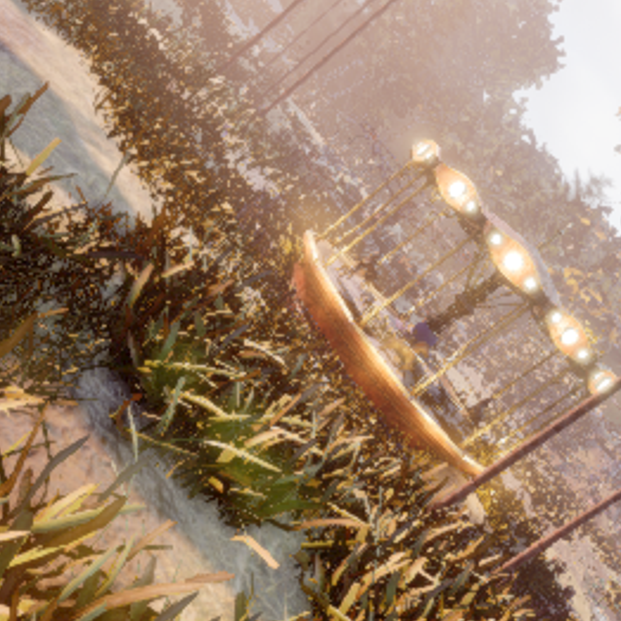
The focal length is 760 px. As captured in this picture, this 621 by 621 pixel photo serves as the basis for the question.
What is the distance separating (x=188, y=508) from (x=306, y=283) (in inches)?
485

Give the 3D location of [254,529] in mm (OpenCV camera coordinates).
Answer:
(-483, 1994, 6748)

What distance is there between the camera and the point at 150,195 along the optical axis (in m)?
10.7

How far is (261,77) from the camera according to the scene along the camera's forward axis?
44.4m

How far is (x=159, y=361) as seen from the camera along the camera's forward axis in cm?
655

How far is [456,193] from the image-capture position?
16272 mm

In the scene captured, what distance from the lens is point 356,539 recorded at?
23.1 feet

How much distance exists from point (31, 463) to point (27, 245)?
8.47 feet

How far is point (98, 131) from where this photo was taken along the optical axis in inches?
425

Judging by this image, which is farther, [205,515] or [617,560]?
[617,560]

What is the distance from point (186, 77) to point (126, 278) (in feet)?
51.6

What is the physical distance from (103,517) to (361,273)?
778 inches

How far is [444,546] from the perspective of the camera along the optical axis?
941 centimetres

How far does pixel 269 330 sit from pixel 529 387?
176 ft

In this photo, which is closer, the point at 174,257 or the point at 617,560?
the point at 174,257

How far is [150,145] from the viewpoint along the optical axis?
11.5 metres

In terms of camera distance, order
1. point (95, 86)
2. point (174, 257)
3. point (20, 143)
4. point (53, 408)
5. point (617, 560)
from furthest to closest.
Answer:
point (617, 560) > point (95, 86) > point (174, 257) > point (20, 143) > point (53, 408)

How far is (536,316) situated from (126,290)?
1762 centimetres

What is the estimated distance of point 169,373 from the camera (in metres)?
6.67

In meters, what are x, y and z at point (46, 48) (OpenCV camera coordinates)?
(-3.73, -3.69, 11.36)

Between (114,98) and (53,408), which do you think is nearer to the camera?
(53,408)

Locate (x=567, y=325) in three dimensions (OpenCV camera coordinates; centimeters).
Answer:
(545, 37, 1567)

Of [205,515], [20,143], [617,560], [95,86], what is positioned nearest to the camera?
[205,515]
